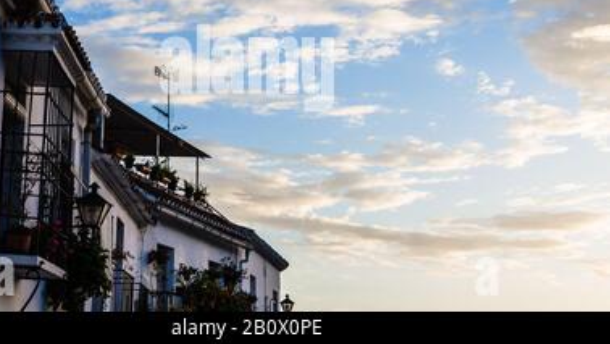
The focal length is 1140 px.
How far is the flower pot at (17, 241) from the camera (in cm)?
1134.4
